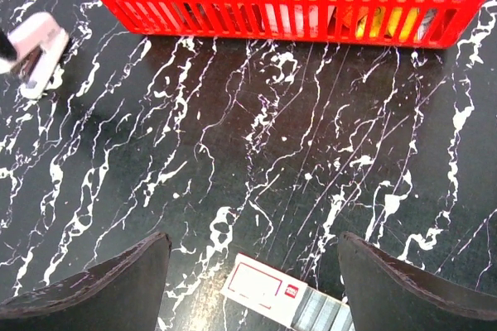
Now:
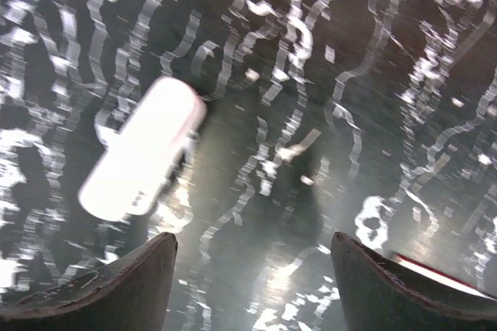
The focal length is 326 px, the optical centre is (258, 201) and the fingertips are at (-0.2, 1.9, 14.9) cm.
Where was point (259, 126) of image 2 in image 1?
[150, 160]
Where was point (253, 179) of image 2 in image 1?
[138, 196]
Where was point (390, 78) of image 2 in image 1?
[238, 126]
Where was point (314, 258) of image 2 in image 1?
[176, 257]
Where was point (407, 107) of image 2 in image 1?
[250, 144]
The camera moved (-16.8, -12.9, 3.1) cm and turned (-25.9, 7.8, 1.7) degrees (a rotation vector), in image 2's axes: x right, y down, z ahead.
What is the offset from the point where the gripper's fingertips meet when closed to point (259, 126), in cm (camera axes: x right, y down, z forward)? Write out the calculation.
Match in image 1: (150, 160)
Lens distortion: small
Without the rotation = (150, 160) rotated by (25.9, -7.8, -1.7) degrees = (67, -15)
Shift in x = 67 - 259 = -192 px
Pixels from centre = 67 - 258 = -191 px
Depth = (focal length × move right - pixels from centre × move ahead) / shift = (326 × (-16.8) - (-191) × 3.1) / (-192) = (-5476.8 - (-592.1)) / (-192) = -4884.7 / (-192) = 25.4 cm
Right of the camera = (x - centre x) × depth / focal length = (259 - 258) × 25.4 / 326 = 0.1 cm
Down from the camera = (y - centre y) × depth / focal length = (126 - 201) × 25.4 / 326 = -5.8 cm
From the fingertips = (right, down, depth) - fingertips = (0.1, -5.8, 25.4) - (-0.2, 1.9, 14.9) = (0.3, -7.7, 10.5) cm
Would closing now pinch that exact spot? no
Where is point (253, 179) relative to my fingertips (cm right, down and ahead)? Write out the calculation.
Match in image 1: (138, 196)
Lens distortion: small
Without the rotation = (138, 196) rotated by (25.9, -7.8, -1.7) degrees = (63, 35)
Shift in x = 63 - 253 = -190 px
Pixels from centre = 63 - 258 = -195 px
Depth = (focal length × move right - pixels from centre × move ahead) / shift = (326 × (-16.8) - (-195) × 3.1) / (-190) = (-5476.8 - (-604.5)) / (-190) = -4872.3 / (-190) = 25.6 cm
Right of the camera = (x - centre x) × depth / focal length = (253 - 258) × 25.6 / 326 = -0.4 cm
Down from the camera = (y - centre y) × depth / focal length = (179 - 201) × 25.6 / 326 = -1.7 cm
From the fingertips = (right, down, depth) - fingertips = (-0.4, -1.7, 25.6) - (-0.2, 1.9, 14.9) = (-0.2, -3.6, 10.7) cm
Would closing now pinch that exact spot? no
